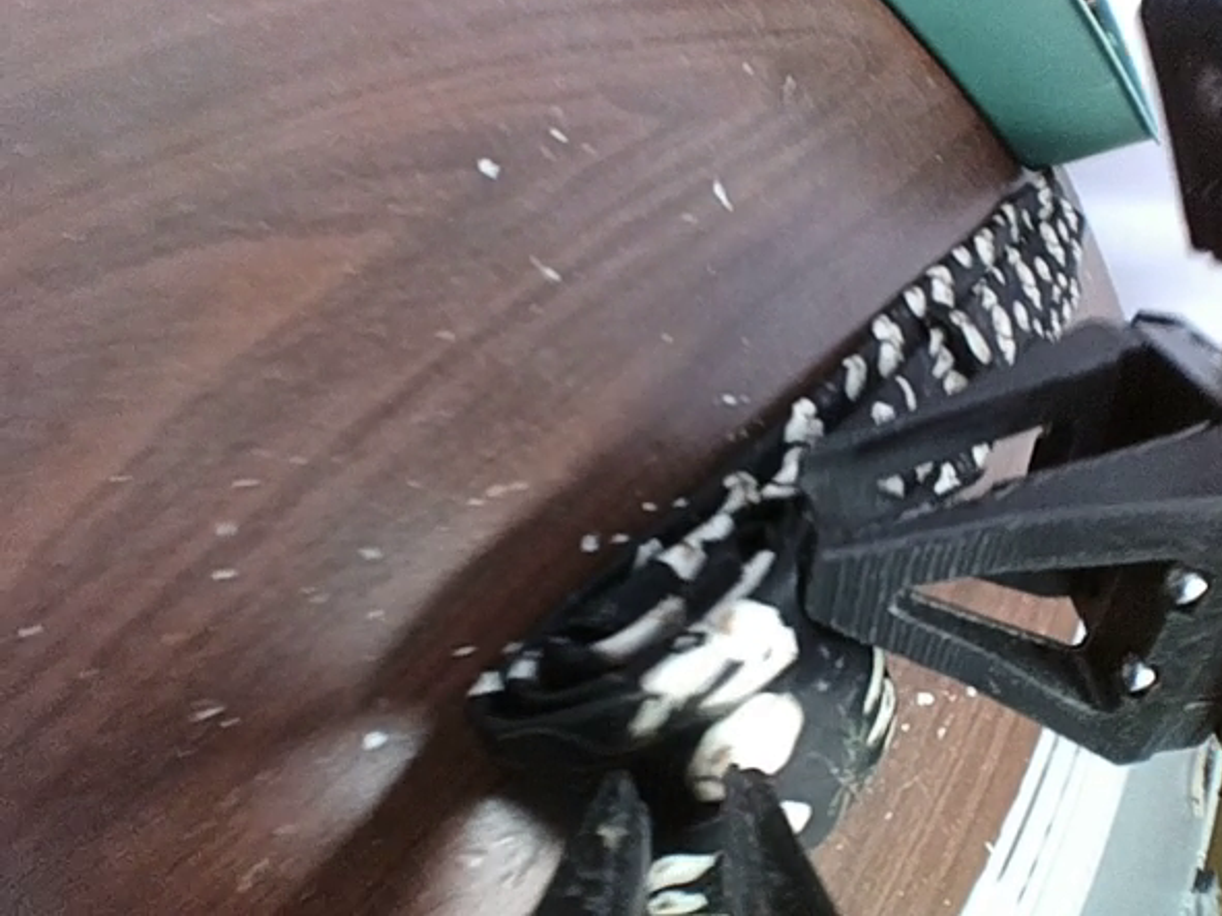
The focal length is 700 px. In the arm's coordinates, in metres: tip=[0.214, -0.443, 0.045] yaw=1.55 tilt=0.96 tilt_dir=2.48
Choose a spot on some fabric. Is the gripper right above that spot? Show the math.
Fabric: at (683, 668)
Going straight down, the gripper lands at: (687, 795)
Error right in the image: about -0.003 m
Error up in the image: about 0.020 m
Image right, in the arm's axes = (cos(yaw), sin(yaw)) = (cos(1.55), sin(1.55)) = (0.021, 1.000)
Image up, in the arm's axes = (-sin(yaw), cos(yaw)) = (-1.000, 0.021)
Move = error right * image right + error up * image up = -0.003 * (0.021, 1.000) + 0.020 * (-1.000, 0.021) = (-0.020, -0.003) m
Goal = tip + move = (0.214, -0.443) + (-0.020, -0.003) = (0.194, -0.446) m
Length of the move = sqrt((-0.020)^2 + (-0.003)^2) = 0.02022 m
Lined up (within 0.02 m)? 0.02022 >= 0.02, so no
